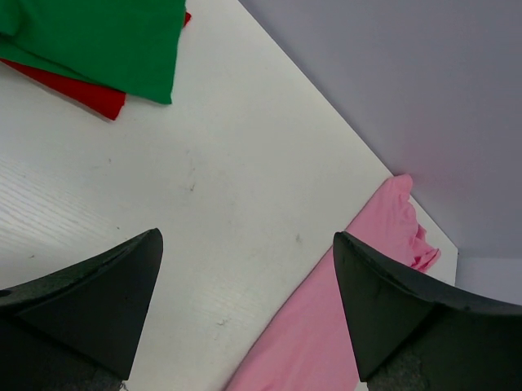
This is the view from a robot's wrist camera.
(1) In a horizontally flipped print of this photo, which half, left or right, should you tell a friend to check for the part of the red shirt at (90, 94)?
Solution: Right.
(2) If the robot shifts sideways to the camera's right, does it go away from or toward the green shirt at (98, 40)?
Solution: Away from.
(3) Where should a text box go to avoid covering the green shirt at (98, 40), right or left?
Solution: Right.
